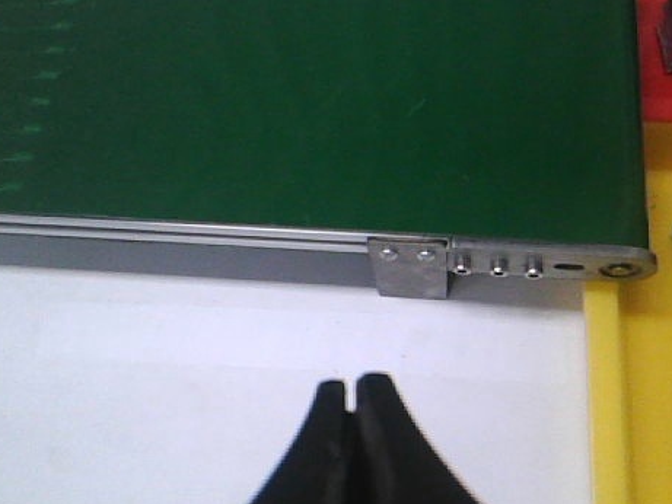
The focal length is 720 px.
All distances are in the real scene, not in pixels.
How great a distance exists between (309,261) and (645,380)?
0.553 ft

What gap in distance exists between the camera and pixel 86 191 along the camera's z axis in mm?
321

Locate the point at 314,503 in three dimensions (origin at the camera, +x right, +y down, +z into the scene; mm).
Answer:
(-2, 27, 78)

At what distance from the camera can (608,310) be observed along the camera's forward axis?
0.314 metres

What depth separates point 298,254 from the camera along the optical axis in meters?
0.373

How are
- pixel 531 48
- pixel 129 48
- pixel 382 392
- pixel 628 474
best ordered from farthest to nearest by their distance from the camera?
pixel 129 48 → pixel 531 48 → pixel 628 474 → pixel 382 392

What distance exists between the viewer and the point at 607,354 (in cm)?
30.8

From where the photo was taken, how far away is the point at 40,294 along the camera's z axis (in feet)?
1.267

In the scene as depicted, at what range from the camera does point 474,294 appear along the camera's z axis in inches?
14.01

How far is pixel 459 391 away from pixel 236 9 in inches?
8.37

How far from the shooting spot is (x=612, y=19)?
12.64 inches

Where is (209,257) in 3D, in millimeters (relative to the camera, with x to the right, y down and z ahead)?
(-67, 3, 378)

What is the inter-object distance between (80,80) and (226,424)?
179mm

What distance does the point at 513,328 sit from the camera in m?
0.347

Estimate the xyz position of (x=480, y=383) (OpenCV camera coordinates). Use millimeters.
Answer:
(68, 62, 340)

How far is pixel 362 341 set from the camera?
35.5 cm

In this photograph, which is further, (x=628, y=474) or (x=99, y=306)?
(x=99, y=306)

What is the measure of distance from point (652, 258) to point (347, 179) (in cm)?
12.7

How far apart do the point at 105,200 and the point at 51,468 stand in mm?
135

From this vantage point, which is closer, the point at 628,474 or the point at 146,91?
the point at 628,474

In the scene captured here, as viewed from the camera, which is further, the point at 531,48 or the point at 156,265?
the point at 156,265

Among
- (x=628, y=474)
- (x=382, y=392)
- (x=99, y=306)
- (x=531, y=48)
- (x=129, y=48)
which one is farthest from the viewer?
(x=99, y=306)

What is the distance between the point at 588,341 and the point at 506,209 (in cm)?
7.1
